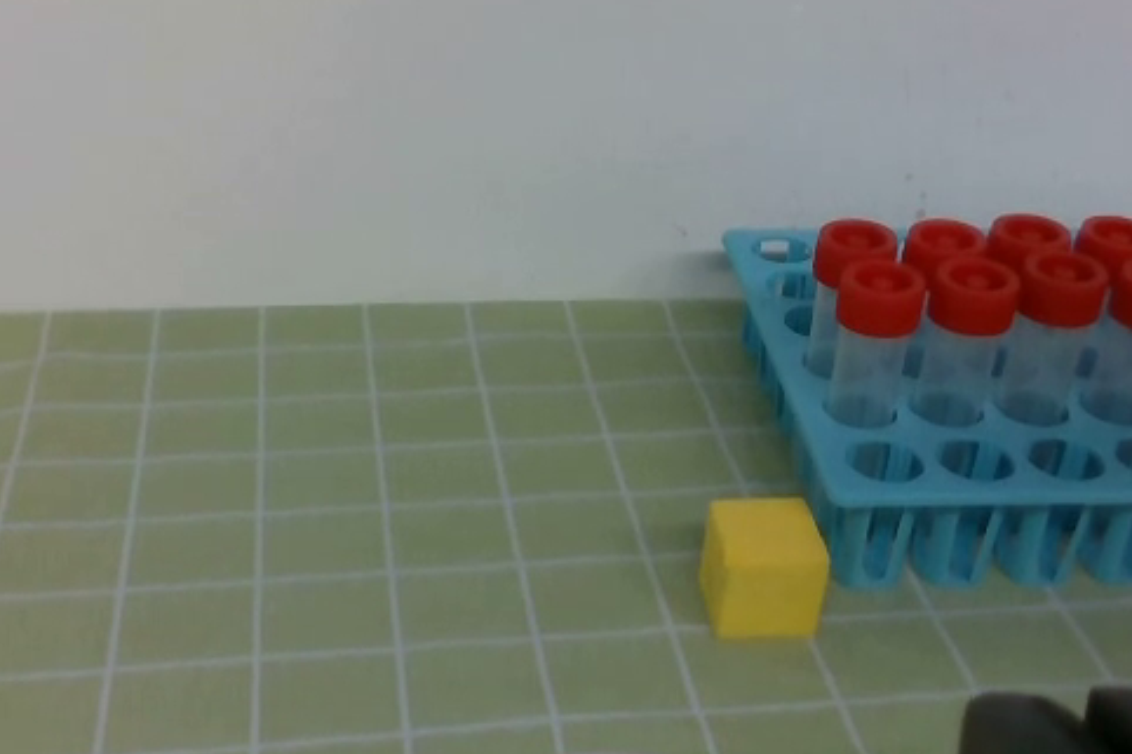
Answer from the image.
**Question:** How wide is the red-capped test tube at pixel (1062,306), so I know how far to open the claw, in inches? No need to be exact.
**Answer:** 1 inch.

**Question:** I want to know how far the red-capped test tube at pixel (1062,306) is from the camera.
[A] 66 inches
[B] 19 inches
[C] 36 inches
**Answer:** B

